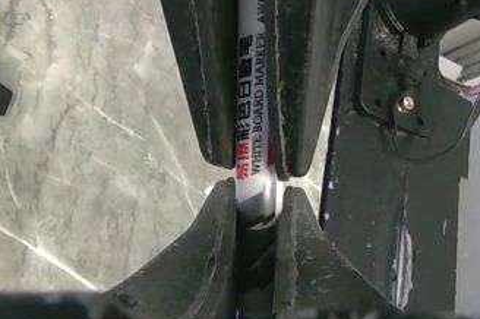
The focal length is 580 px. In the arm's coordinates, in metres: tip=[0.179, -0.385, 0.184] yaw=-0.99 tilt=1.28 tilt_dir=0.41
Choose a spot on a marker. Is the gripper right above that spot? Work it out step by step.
Marker: at (255, 174)
Where the gripper would land: (107, 264)
Error right in the image ≈ -0.018 m (as if seen from straight overhead; perspective puts the point's pixel right of the landing spot)
Error up in the image ≈ -0.002 m
Image right, in the arm's axes = (cos(yaw), sin(yaw)) = (cos(-0.99), sin(-0.99)) = (0.549, -0.836)
Image up, in the arm's axes = (-sin(yaw), cos(yaw)) = (0.836, 0.549)
Move = error right × image right + error up × image up = -0.018 × (0.549, -0.836) + (-0.002) × (0.836, 0.549) = (-0.012, 0.014) m
Goal = tip + move = (0.179, -0.385) + (-0.012, 0.014) = (0.167, -0.371) m
Length of the move = √((-0.012)² + 0.014²) = 0.018 m
Lined up (within 0.02 m)? 0.018 < 0.02, so yes
